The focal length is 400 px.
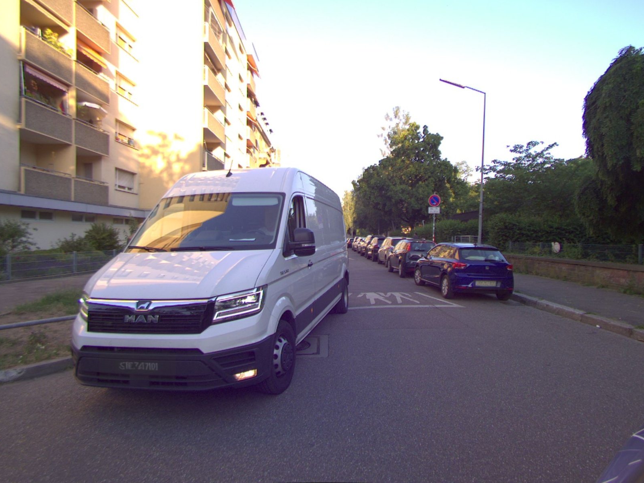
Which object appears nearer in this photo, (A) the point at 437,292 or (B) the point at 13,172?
(A) the point at 437,292

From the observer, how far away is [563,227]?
61.8ft

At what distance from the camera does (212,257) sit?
3.81m

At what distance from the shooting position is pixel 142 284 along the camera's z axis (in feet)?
11.6

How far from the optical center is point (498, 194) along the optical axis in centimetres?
2788

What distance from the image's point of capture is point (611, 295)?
945 centimetres

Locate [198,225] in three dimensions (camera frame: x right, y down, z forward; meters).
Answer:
(-1.85, -0.24, 5.97)

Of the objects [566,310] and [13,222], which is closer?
[566,310]

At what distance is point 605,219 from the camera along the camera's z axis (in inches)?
485

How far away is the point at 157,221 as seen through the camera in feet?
16.5

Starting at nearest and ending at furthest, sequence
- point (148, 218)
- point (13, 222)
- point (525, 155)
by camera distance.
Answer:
1. point (148, 218)
2. point (13, 222)
3. point (525, 155)

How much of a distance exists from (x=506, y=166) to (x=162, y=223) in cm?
2254

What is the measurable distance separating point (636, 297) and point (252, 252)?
9.59 m

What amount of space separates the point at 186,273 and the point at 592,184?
1193cm

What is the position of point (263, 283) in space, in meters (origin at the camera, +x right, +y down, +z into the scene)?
(-0.55, 0.38, 3.77)

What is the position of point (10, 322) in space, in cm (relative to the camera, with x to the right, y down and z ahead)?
(-532, 133, 687)

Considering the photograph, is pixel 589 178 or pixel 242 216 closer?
pixel 242 216

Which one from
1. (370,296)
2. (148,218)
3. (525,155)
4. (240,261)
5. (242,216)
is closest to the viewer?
(240,261)

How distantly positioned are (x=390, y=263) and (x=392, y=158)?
1030 inches

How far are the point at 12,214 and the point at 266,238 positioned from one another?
17.3 m

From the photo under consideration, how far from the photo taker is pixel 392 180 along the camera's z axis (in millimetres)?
41340

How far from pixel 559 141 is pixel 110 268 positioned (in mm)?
18900

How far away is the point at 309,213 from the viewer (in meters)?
5.64
